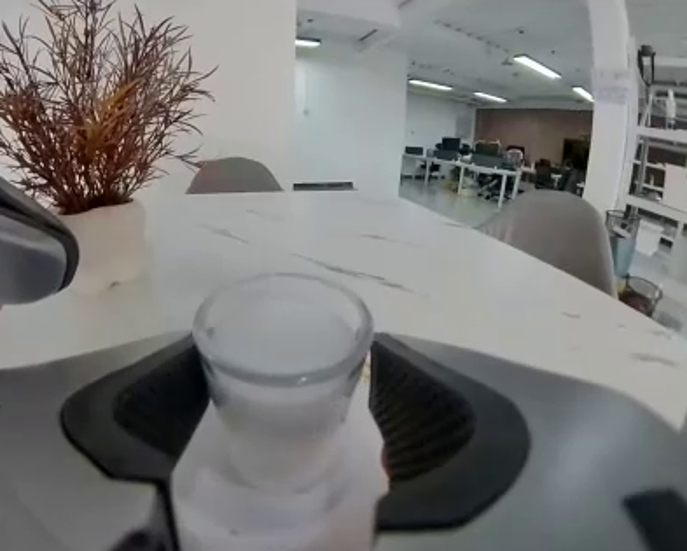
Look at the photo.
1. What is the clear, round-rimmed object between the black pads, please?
A small clear cup
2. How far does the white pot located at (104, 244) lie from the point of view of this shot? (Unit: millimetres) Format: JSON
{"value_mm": 170}
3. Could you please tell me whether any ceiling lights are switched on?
Yes, several ceiling lights are on.
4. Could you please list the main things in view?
Gripper, clear cup, potted plant, table, chairs, desks, shelves
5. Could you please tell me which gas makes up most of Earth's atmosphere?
Nitrogen
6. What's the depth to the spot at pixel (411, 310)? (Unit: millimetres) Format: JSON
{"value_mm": 254}
